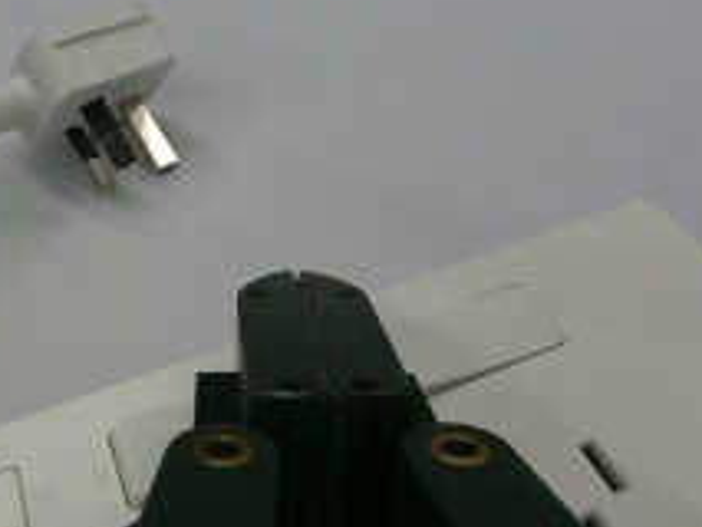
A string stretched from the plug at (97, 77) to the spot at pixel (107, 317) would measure 54mm.
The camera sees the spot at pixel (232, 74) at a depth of 208mm.
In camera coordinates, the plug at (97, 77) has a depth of 154mm.
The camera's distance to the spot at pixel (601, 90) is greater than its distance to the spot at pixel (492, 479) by 138mm.
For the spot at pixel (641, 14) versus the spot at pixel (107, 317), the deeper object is the spot at pixel (641, 14).
